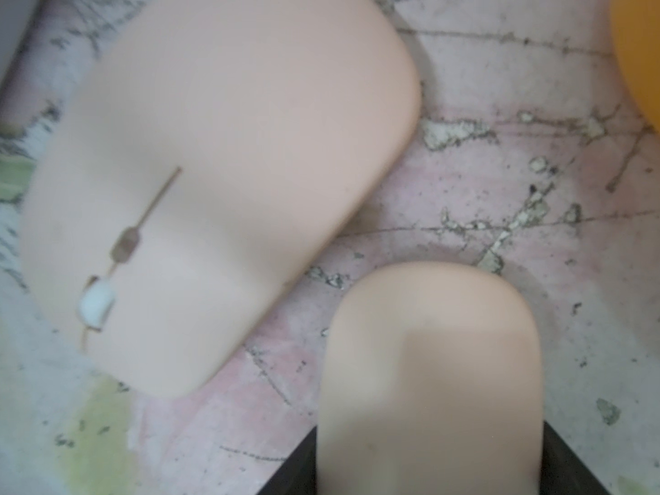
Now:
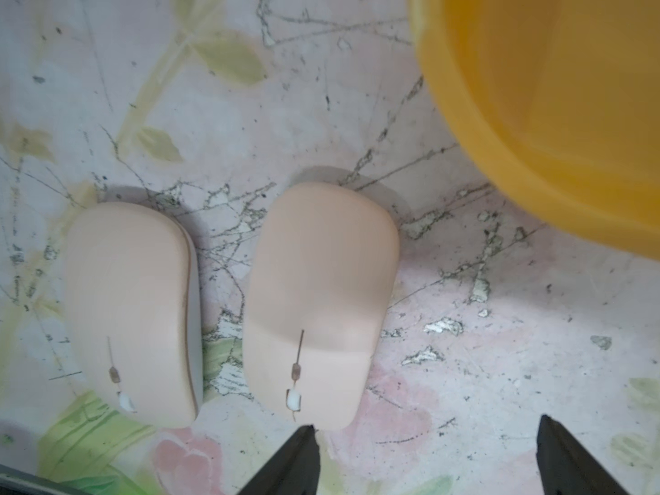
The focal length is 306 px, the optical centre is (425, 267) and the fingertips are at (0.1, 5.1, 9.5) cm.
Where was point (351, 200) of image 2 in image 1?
[369, 19]
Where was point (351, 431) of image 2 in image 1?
[187, 413]
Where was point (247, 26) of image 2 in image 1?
out of view
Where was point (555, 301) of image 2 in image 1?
[576, 329]
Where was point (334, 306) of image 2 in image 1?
[254, 175]
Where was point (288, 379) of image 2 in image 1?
[103, 257]
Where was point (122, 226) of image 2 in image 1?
out of view
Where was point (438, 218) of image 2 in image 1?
[478, 135]
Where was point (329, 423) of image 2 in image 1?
[151, 381]
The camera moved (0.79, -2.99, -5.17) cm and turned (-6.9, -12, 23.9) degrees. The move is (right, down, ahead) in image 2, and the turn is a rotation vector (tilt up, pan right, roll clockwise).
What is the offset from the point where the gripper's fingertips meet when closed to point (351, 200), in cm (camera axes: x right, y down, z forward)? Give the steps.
Same point in image 1: (369, 19)
Lens distortion: small
Corrected for the turn = (369, 19) rotated by (6.9, 12, -23.9) degrees = (322, 3)
Disparity in y = 3 - 200 = -197 px
Pixels from centre = 3 - 267 = -264 px
Depth = (focal length * move down - pixels from centre * move ahead) / disparity = (306 * (-2.99) - (-264) * (-5.17)) / (-197) = (-914.94 - 1364.88) / (-197) = -2279.82 / (-197) = 11.6 cm
Right of the camera = (x - centre x) * depth / focal length = (351 - 425) * 11.6 / 306 = -2.8 cm
Down from the camera = (y - centre y) * depth / focal length = (200 - 267) * 11.6 / 306 = -2.5 cm
Offset = (right, down, depth) - fingertips = (-2.8, -2.5, 11.6) - (0.1, 5.1, 9.5) = (-2.9, -7.6, 2.1) cm
Would the fingertips close on that exact spot? no
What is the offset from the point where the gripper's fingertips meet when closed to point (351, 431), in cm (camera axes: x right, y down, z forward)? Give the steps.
Same point in image 1: (187, 413)
Lens distortion: small, but non-square pixels can throw off triangulation
Depth by eye: about 16.5 cm
Right of the camera: about -4.0 cm
Down from the camera: about 8.3 cm
Offset = (right, down, depth) - fingertips = (-4.0, 8.3, 16.5) - (0.1, 5.1, 9.5) = (-4.1, 3.2, 7.0) cm
Would the fingertips close on that exact spot? no
